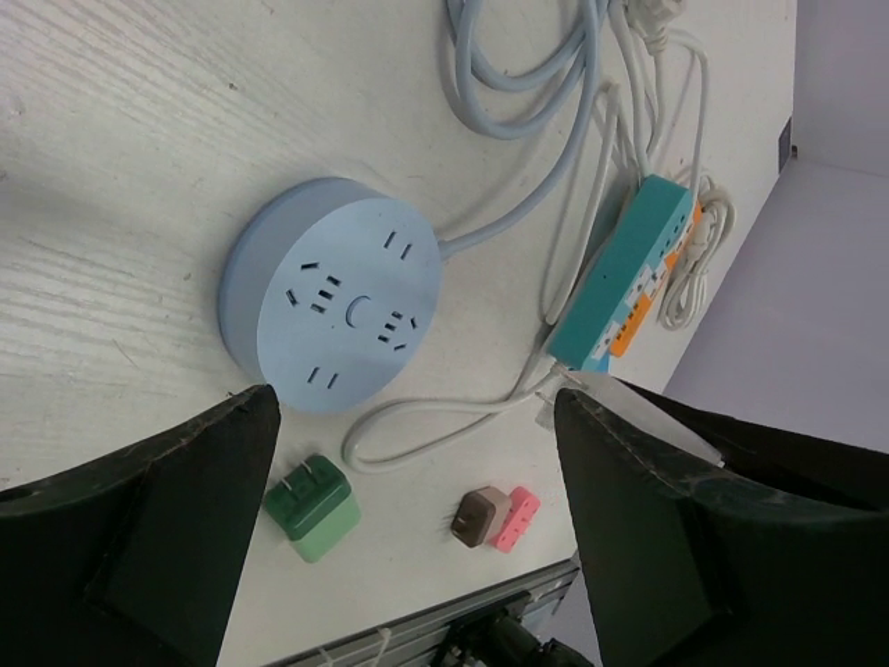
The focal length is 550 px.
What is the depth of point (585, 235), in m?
0.401
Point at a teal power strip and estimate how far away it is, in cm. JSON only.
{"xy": [628, 274], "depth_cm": 40.5}
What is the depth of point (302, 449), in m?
0.290
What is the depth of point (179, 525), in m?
0.094
